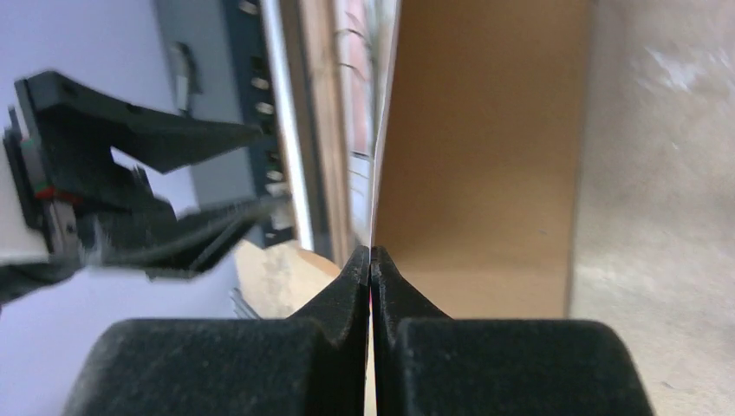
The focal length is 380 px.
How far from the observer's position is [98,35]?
531 millimetres

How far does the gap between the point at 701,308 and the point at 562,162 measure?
7.8 centimetres

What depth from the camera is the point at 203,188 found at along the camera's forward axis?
1.811 feet

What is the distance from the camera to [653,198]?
0.15 meters

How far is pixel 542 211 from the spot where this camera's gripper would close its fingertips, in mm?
93

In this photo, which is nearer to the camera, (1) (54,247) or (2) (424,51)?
(1) (54,247)

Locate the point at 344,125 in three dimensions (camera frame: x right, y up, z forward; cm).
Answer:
(-2.4, 7.0, 29.7)

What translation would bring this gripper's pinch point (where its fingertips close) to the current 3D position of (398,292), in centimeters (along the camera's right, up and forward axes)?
(0.8, -0.4, -5.5)

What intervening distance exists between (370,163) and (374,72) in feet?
0.21

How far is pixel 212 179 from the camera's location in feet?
1.64

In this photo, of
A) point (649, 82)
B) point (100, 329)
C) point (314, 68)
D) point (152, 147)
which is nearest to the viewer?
point (649, 82)

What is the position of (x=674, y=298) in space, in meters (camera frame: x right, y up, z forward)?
(0.122, -0.034, 0.151)

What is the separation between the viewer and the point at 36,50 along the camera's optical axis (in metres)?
0.50

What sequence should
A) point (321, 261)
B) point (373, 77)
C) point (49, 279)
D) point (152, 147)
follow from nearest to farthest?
point (49, 279) → point (152, 147) → point (373, 77) → point (321, 261)

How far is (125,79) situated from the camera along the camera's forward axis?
0.56 meters

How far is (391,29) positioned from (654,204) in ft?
0.55

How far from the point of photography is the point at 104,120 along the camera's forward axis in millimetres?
196

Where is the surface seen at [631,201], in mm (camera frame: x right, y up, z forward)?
(107, 5, 155)

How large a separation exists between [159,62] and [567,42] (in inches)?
24.18

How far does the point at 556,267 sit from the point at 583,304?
21mm

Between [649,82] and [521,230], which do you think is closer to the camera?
[649,82]

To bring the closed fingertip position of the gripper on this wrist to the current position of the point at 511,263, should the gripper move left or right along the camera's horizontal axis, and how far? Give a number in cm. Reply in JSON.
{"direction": "right", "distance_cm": 7.7}

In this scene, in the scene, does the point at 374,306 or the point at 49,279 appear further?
the point at 49,279

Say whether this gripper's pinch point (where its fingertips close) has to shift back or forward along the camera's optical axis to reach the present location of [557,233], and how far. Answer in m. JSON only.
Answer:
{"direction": "forward", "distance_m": 0.031}

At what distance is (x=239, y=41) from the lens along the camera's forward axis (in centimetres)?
35.3

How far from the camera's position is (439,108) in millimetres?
218

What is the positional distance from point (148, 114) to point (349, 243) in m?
0.18
